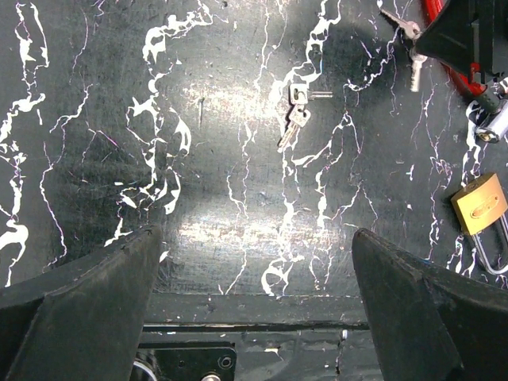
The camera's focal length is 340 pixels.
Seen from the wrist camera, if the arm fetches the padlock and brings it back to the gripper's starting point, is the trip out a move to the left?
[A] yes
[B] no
[B]
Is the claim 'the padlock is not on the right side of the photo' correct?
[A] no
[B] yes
[A]
